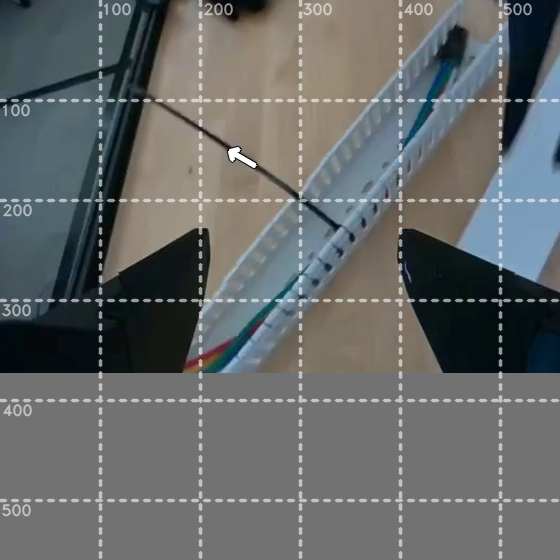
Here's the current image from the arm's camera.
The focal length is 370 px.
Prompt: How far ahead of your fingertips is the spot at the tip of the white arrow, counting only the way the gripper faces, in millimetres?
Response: 279 millimetres

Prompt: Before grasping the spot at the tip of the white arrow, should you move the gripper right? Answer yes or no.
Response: no

